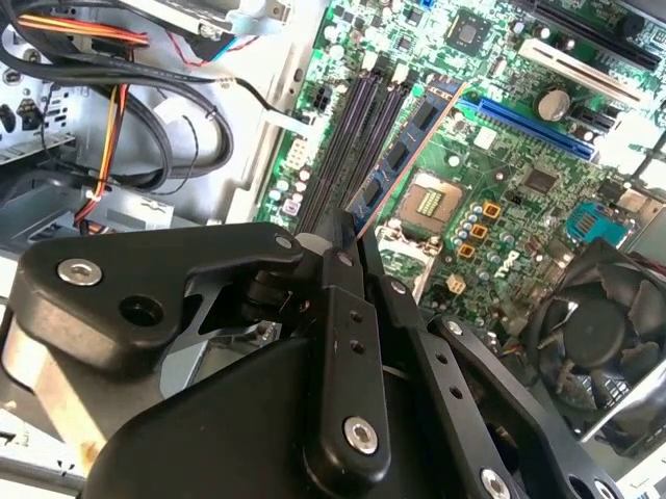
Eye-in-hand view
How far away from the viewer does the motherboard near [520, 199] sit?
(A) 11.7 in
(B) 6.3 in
A
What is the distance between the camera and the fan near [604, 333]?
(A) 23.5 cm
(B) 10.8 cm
A
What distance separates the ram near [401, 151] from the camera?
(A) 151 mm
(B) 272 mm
A
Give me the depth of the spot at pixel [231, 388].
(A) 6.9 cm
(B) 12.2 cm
A
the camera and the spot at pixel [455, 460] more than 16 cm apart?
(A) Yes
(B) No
B
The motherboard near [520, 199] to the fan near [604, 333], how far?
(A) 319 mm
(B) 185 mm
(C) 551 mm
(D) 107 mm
D
